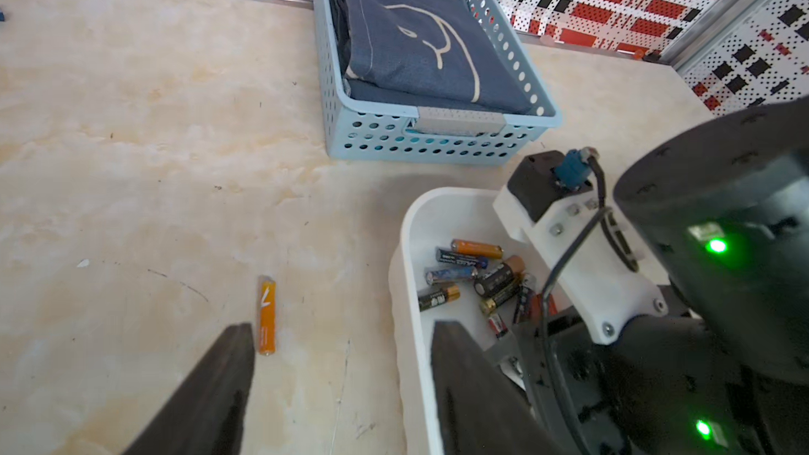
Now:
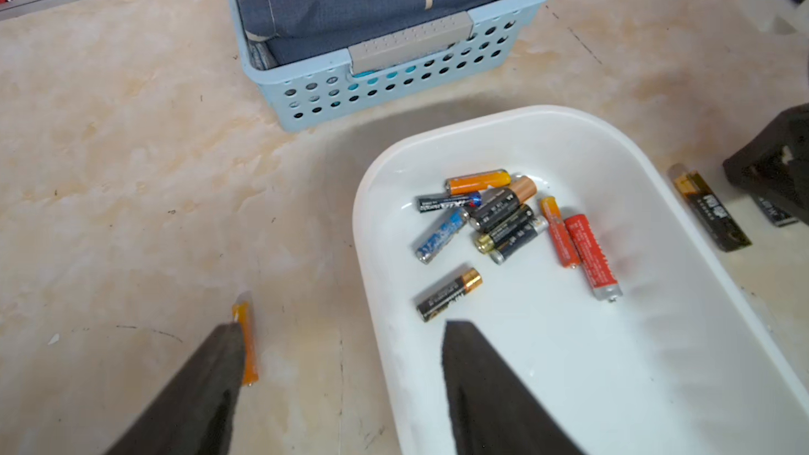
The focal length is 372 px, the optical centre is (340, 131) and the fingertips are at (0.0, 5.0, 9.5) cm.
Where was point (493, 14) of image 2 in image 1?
[518, 122]
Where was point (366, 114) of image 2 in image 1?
[394, 165]
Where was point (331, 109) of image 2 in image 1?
[373, 151]
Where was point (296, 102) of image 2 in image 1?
[355, 134]
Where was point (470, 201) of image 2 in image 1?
[478, 264]
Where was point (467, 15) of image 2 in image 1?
[502, 116]
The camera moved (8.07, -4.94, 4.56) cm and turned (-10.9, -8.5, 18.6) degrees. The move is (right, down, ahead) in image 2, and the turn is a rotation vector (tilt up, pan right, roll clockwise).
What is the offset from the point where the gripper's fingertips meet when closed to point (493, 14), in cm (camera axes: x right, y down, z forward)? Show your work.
In image 1: (518, 122)
Lens distortion: small
Without the rotation = (518, 122) rotated by (10.9, 8.5, -18.6) degrees = (573, -27)
Disparity in x = 573 − 493 = 80 px
Pixels from centre = 573 − 340 = 233 px
Depth = (focal length × move right − pixels from centre × move ahead) / disparity = (372 × 8.07 − 233 × 4.56) / 80 = (3002.04 − 1062.48) / 80 = 1939.56 / 80 = 24.2 cm
Right of the camera ≈ 9.9 cm
Down from the camera ≈ -7.2 cm
From the fingertips = (right, down, depth) − fingertips = (9.9, -7.2, 24.2) − (0.0, 5.0, 9.5) = (9.9, -12.2, 14.7) cm
Would closing now pinch that exact spot? no
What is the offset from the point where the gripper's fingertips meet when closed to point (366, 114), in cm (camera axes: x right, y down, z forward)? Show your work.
In image 1: (394, 165)
Lens distortion: small
Without the rotation = (394, 165) rotated by (10.9, 8.5, -18.6) degrees = (448, 66)
Disparity in x = 448 − 366 = 82 px
Pixels from centre = 448 − 340 = 108 px
Depth = (focal length × move right − pixels from centre × move ahead) / disparity = (372 × 8.07 − 108 × 4.56) / 82 = (3002.04 − 492.48) / 82 = 2509.56 / 82 = 30.6 cm
Right of the camera = (x − centre x) × depth / focal length = (366 − 340) × 30.6 / 372 = 2.1 cm
Down from the camera = (y − centre y) × depth / focal length = (114 − 131) × 30.6 / 372 = -1.4 cm
From the fingertips = (right, down, depth) − fingertips = (2.1, -1.4, 30.6) − (0.0, 5.0, 9.5) = (2.1, -6.4, 21.1) cm
Would closing now pinch that exact spot? no
